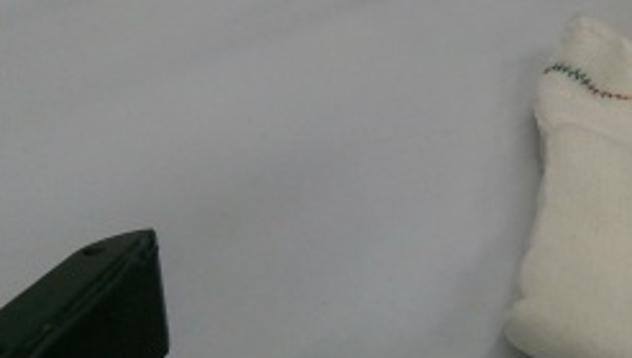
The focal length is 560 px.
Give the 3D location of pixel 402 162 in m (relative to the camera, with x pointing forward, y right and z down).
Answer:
(0.182, 0.029, -0.005)

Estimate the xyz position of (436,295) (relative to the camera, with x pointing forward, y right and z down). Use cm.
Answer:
(14.8, 3.3, 3.2)

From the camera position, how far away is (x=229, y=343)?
0.455 feet

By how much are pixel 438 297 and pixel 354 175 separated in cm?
5.0

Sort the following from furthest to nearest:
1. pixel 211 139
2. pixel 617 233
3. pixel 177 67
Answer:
pixel 177 67 → pixel 211 139 → pixel 617 233

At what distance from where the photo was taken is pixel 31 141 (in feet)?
0.611

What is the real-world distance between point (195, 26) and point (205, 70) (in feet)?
0.096

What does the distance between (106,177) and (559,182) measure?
134 mm

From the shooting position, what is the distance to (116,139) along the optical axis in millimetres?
187

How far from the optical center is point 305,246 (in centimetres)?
15.9

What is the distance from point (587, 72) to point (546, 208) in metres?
0.066

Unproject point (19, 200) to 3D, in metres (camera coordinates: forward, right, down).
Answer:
(0.169, -0.086, 0.007)

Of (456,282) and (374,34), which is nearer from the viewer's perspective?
(456,282)

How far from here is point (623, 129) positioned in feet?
0.552

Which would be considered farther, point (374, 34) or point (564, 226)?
point (374, 34)

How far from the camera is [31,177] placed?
175 millimetres

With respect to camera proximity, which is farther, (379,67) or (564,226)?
(379,67)

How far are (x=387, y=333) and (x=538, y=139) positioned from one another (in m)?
0.095

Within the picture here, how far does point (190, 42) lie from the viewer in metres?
0.224

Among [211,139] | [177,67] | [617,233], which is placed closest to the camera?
[617,233]

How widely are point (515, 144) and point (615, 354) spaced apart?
0.283ft

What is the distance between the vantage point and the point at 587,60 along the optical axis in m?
0.188

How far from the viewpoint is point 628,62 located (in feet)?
0.637
